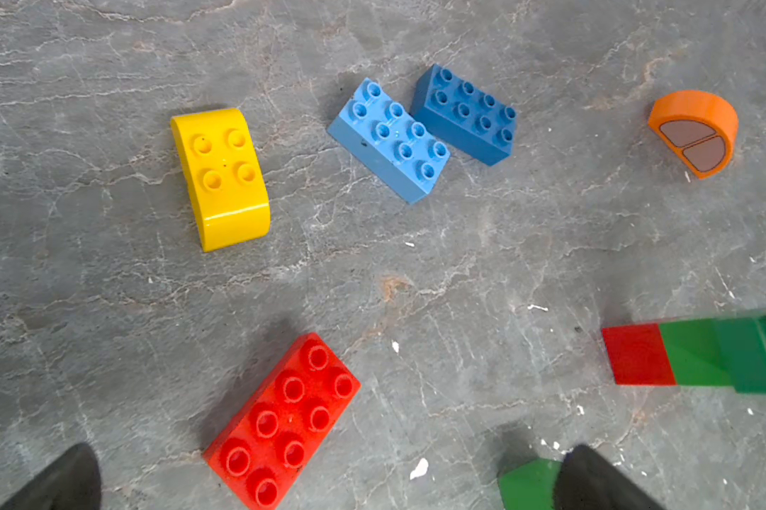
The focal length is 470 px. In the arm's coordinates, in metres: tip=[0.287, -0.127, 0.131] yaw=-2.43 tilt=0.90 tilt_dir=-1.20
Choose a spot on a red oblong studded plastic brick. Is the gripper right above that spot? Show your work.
Red oblong studded plastic brick: pixel (282, 423)
Spot straight below the gripper: (224, 422)
Offset right in the picture ≈ 0.022 m
Offset up in the picture ≈ 0.000 m
Picture right, in the arm's axes = (cos(yaw), sin(yaw)) = (cos(-2.43), sin(-2.43)) = (-0.757, -0.653)
Picture up, in the arm's axes = (-sin(yaw), cos(yaw)) = (0.653, -0.757)
Move = offset right * picture right + offset up * picture up = 0.022 * (-0.757, -0.653) + 0.000 * (0.653, -0.757) = (-0.017, -0.014) m
New position = tip + move = (0.287, -0.127) + (-0.017, -0.014) = (0.270, -0.141) m
Length of the move = sqrt((-0.017)^2 + (-0.014)^2) = 0.022 m
Lined up (within 0.02 m)? 0.022 >= 0.02, so no
